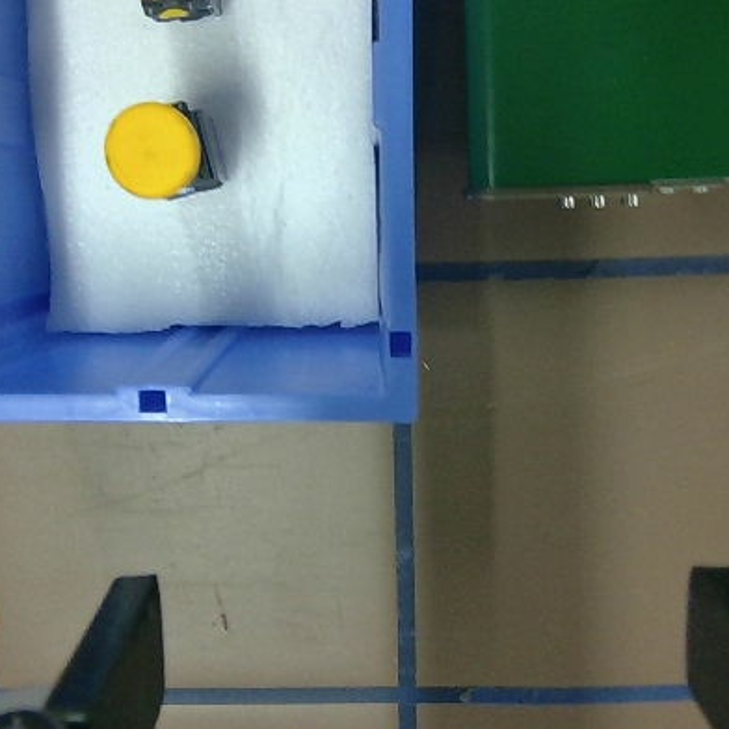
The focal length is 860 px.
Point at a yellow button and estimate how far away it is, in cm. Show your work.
Location: (153, 147)
Edge pixels: (153, 103), (153, 198)
Apparent size = 198 - 103 = 95 px
Real size ≈ 3.8 cm
Depth = focal length · real size / apparent size = 860 · 3.8 / 95 = 34.4 cm
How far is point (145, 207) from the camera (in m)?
0.43
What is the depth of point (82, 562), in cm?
48.6
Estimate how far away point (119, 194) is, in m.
0.43
